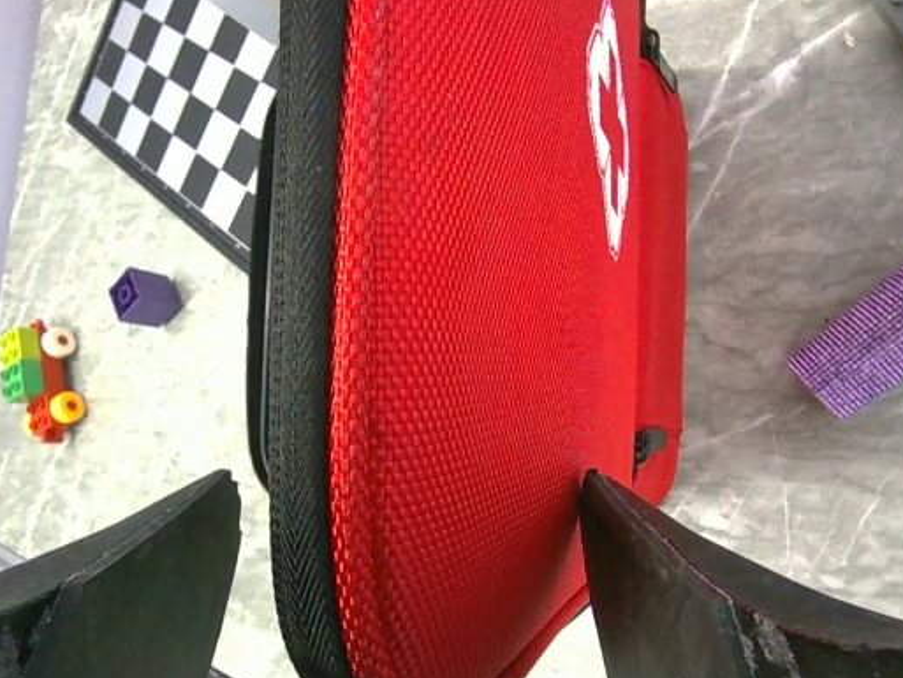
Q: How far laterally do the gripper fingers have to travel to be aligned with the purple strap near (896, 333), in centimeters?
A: right by 19.4 centimeters
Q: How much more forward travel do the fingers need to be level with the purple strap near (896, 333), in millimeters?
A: roughly 121 millimeters
